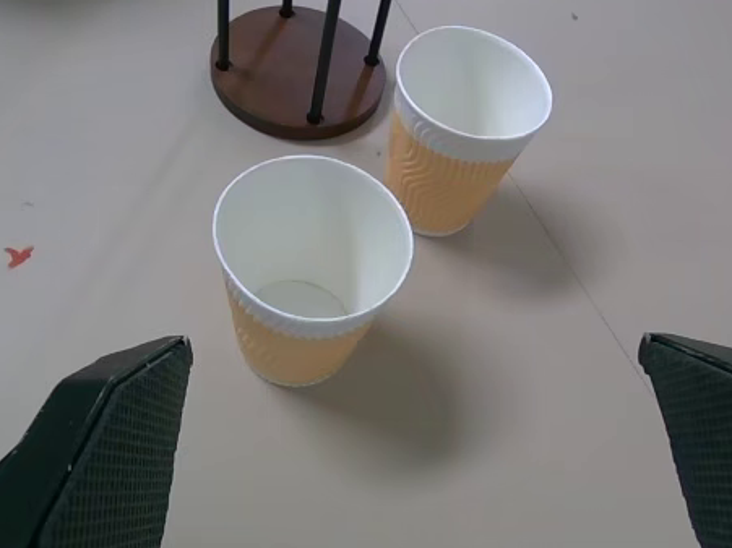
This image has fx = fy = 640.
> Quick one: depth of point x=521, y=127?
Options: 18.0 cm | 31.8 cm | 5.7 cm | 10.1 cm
31.8 cm
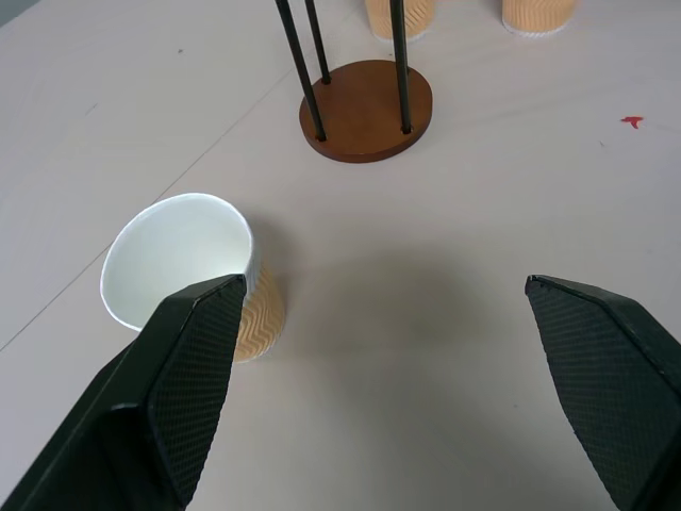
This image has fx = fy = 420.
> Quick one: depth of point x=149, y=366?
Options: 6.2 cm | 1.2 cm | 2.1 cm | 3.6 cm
6.2 cm
